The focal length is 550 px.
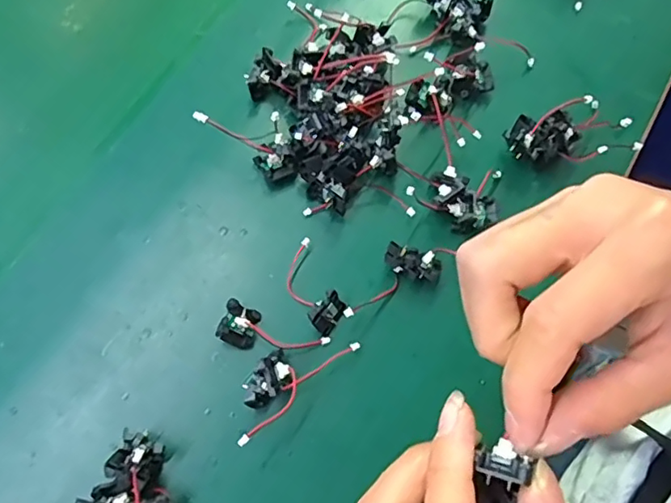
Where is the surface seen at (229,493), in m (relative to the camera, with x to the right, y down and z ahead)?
(-0.057, 0.130, 0.296)

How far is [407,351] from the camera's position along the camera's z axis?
1.075 ft

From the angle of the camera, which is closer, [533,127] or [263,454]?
[263,454]

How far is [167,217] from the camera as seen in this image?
34.4 cm

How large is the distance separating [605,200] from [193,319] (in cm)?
23.0

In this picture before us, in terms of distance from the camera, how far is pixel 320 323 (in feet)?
1.04

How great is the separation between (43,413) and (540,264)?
0.27m

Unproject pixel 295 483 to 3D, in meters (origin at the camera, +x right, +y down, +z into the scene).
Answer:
(-0.022, 0.127, 0.303)

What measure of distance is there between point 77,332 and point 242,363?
0.314ft

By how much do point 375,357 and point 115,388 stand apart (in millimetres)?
148

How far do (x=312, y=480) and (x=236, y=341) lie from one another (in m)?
0.09

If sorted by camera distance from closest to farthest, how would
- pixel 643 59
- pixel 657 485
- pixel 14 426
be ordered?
pixel 14 426 → pixel 657 485 → pixel 643 59

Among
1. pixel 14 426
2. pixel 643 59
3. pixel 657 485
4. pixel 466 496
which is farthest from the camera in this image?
pixel 643 59

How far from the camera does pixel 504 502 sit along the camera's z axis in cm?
19.0

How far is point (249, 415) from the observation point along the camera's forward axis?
30.9 cm

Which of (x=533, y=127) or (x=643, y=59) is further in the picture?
(x=643, y=59)

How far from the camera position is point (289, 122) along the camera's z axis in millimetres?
361

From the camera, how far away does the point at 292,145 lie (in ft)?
1.16

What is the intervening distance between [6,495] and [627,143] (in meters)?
0.42

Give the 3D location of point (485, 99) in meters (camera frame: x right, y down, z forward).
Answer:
(0.106, -0.108, 0.392)

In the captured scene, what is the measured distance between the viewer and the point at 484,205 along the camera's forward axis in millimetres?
346

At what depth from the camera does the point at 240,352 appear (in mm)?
320

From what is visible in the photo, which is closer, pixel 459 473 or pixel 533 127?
pixel 459 473
